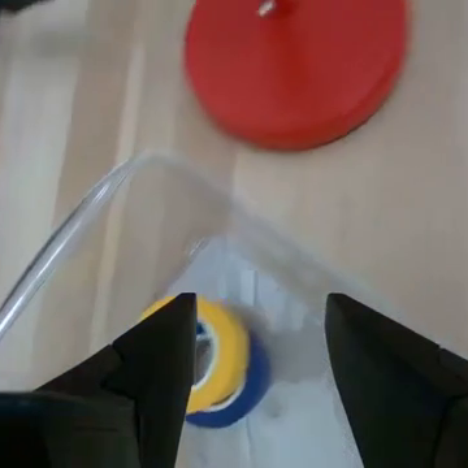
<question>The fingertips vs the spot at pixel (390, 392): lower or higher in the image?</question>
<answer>higher</answer>
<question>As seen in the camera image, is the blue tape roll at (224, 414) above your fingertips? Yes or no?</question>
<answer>no</answer>
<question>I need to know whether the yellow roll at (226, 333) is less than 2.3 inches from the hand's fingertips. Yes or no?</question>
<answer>no</answer>
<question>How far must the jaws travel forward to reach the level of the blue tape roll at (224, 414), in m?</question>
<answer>0.089 meters</answer>
